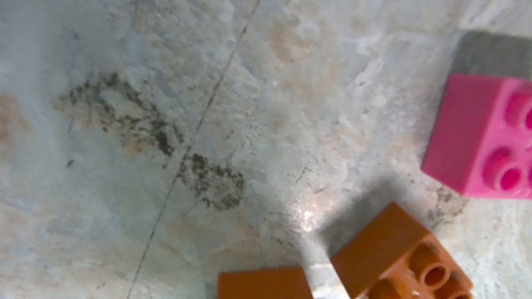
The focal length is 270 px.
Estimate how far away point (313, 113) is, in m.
0.084
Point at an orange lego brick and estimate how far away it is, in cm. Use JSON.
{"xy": [405, 282], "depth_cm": 8.6}
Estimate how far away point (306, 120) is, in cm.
8.4
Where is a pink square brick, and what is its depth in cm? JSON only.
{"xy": [512, 125], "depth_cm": 7.2}
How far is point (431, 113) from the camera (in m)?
0.089
